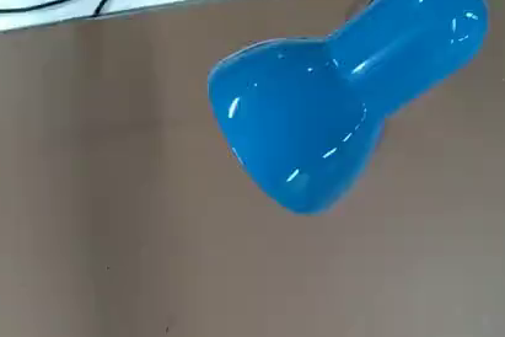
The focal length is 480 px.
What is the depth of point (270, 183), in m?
0.250
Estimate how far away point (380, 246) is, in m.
0.551
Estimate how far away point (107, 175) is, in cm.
56.5
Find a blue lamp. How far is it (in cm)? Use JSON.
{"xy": [301, 106], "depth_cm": 24.2}
